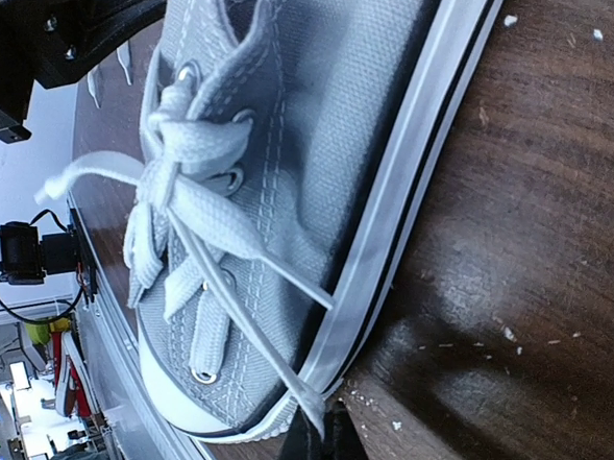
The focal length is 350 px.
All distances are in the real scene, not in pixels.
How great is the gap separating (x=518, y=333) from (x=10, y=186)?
786mm

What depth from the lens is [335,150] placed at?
0.067m

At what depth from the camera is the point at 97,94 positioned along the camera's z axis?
35.7cm

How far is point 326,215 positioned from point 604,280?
2.49 inches

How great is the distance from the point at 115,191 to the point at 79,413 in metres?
0.837

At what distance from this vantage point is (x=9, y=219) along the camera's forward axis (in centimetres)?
54.4

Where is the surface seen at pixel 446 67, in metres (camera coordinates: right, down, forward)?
(0.028, -0.033, 0.062)

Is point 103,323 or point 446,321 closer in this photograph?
point 446,321

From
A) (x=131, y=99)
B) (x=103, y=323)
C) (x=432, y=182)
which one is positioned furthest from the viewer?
(x=103, y=323)

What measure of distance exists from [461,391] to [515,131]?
0.225 ft

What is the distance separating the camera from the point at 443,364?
0.287 feet

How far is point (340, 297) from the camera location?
0.080 meters

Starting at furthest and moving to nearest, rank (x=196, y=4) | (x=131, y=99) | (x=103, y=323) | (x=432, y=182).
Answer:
(x=103, y=323) → (x=131, y=99) → (x=432, y=182) → (x=196, y=4)

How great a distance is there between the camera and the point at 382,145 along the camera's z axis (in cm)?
6.7

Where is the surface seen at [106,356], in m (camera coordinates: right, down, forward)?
(-0.303, 0.190, 0.454)

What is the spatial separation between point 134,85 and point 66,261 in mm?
342

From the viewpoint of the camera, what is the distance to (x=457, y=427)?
0.085 m

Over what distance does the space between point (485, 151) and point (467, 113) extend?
1.0cm

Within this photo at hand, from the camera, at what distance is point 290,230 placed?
0.078 meters

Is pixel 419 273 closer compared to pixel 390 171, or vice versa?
pixel 390 171

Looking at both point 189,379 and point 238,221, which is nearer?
point 238,221

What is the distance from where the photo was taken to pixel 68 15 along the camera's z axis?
0.103 meters

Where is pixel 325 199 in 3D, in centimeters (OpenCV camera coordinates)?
(0.4, -0.6, 7.2)
